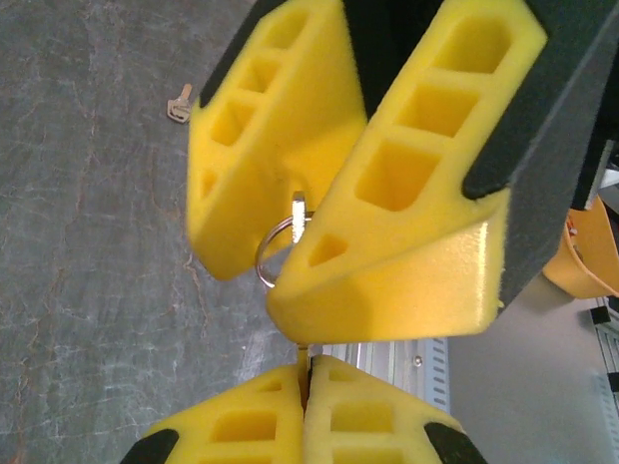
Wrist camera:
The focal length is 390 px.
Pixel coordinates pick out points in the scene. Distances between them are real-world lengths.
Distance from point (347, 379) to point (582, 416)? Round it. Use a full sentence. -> The distance from point (582, 416) to point (347, 379) is 65 cm.
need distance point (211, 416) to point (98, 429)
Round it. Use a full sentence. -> distance from point (211, 416) to point (98, 429) is roughly 23 cm
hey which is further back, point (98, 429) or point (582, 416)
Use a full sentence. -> Measured from the camera, the farther of point (98, 429) and point (582, 416) is point (582, 416).
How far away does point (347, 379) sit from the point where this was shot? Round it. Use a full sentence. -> Along the camera's viewing axis, point (347, 379) is 8 cm out.
